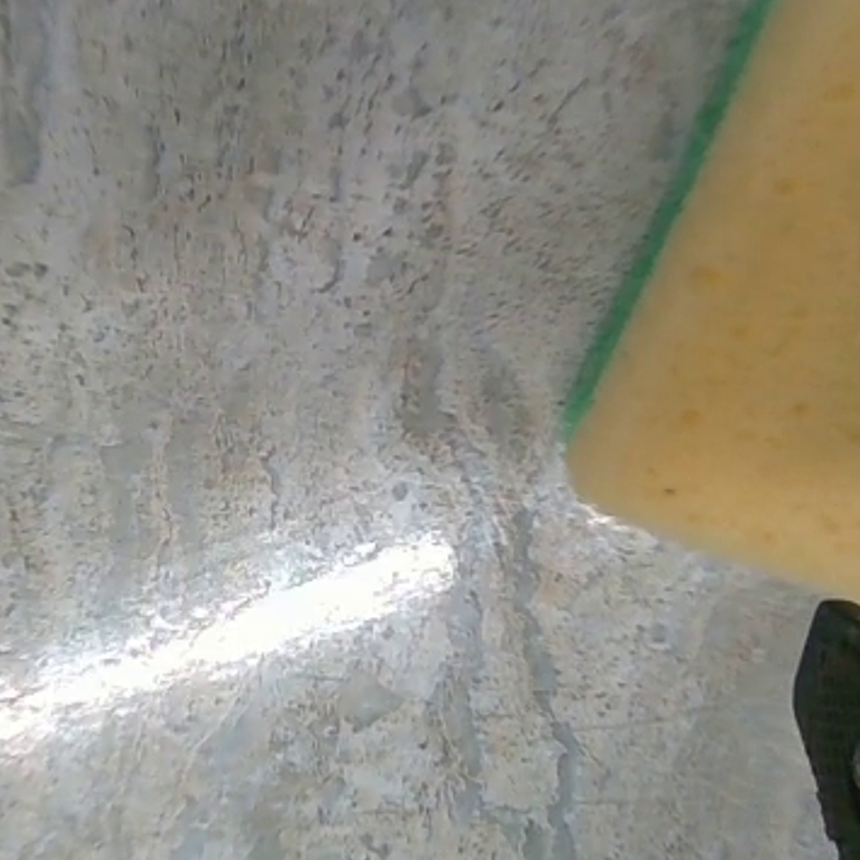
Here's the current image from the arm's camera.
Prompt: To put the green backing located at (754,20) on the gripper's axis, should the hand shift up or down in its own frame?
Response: up

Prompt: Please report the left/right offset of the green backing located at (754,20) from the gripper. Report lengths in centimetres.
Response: 5.3 centimetres to the right

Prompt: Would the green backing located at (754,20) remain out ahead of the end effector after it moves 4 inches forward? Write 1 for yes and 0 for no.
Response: 0

